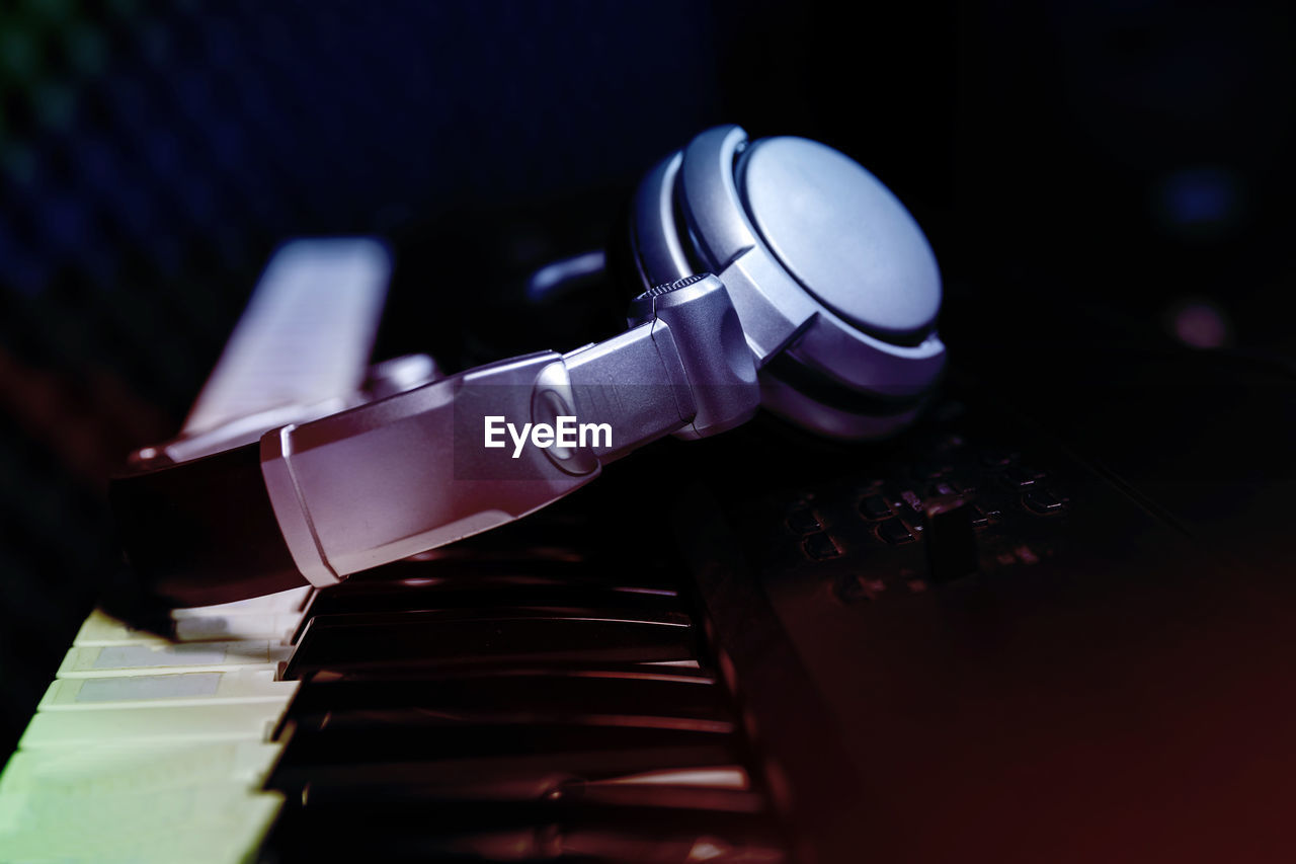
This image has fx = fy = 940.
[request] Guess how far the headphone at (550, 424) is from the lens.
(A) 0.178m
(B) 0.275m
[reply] (A)
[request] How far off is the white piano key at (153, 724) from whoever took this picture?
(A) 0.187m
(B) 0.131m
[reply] (A)
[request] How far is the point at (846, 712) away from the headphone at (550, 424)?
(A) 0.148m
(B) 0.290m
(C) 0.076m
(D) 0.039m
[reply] (C)
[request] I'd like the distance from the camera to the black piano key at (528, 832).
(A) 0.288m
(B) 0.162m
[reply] (B)
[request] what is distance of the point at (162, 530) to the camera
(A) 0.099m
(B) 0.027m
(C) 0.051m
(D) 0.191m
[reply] (D)
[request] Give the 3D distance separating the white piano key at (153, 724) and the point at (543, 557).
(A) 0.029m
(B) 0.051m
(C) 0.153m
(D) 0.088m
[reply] (D)
